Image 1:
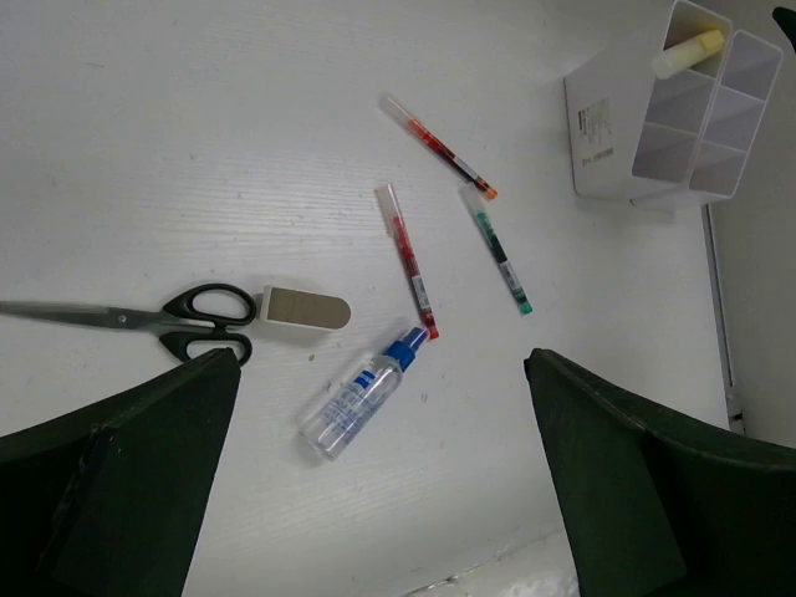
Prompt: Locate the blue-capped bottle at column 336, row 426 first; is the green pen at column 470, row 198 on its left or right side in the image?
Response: right

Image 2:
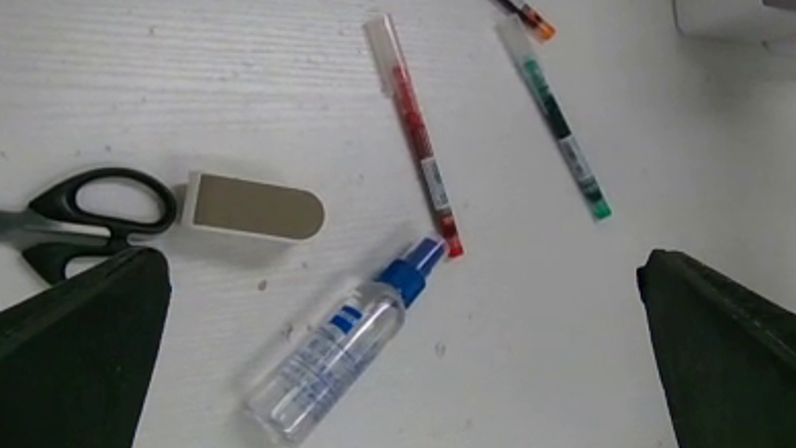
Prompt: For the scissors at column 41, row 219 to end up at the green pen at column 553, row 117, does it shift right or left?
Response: right

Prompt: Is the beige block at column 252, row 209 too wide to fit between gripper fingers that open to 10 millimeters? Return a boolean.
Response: true

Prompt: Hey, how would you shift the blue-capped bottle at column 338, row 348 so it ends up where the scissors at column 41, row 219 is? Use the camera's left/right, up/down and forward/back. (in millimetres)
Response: left by 126, up by 64, back by 37

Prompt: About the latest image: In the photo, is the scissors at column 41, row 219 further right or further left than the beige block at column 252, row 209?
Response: left

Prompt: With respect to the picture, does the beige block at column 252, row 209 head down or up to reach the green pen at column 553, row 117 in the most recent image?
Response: up

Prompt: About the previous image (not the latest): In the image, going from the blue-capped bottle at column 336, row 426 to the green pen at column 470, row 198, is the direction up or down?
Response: up

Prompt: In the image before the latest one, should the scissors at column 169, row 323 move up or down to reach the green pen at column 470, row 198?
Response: up

